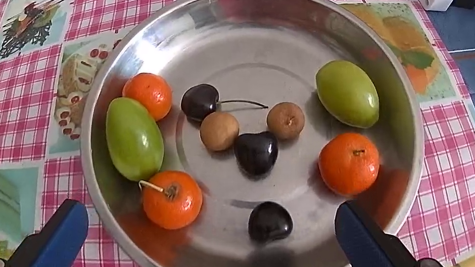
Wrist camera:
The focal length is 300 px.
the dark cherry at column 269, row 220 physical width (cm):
2.7
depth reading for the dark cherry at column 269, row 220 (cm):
17.4
